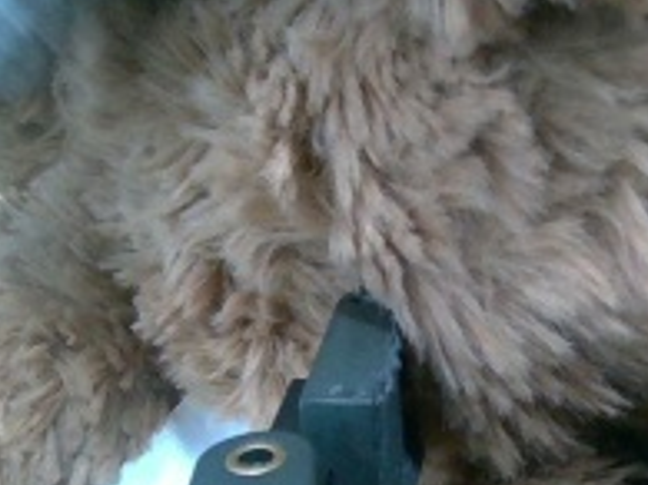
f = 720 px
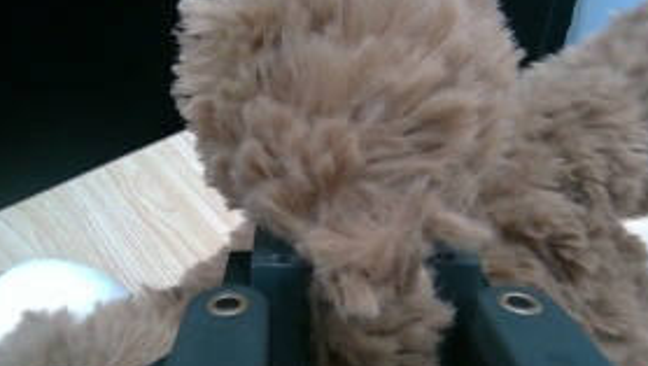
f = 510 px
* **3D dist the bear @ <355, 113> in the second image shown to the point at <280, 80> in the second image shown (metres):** 0.014
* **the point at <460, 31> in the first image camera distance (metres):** 0.076
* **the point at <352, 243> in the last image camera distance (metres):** 0.079
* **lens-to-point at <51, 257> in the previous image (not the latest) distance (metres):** 0.147
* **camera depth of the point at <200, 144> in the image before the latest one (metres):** 0.099
